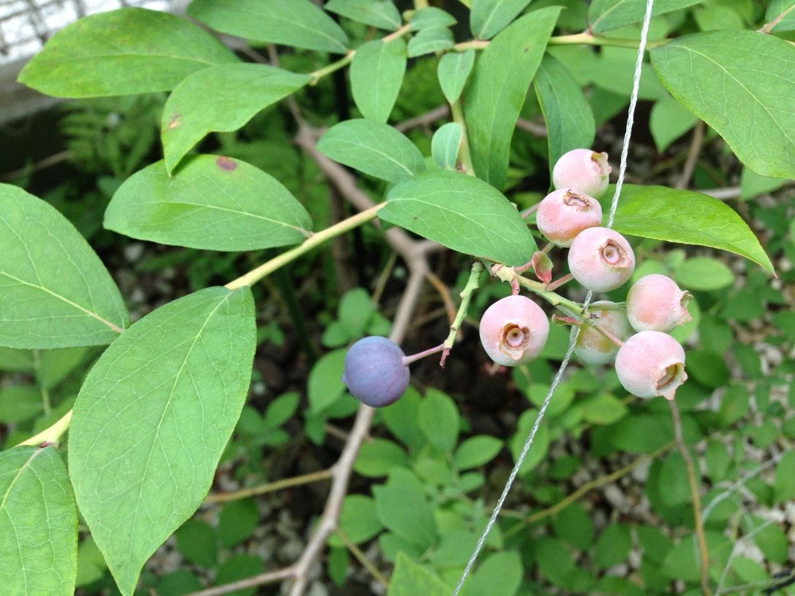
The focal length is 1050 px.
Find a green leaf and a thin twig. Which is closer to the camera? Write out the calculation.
Green leaf: pixel (122, 54), depth ≈ 22.9 cm
Thin twig: pixel (269, 486), depth ≈ 35.5 cm
Depths: 22.9 < 35.5
Answer: green leaf
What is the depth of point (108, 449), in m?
0.18
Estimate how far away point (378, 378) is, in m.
0.20
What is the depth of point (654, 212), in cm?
19.5
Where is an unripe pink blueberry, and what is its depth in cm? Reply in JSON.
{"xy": [513, 330], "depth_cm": 18.1}
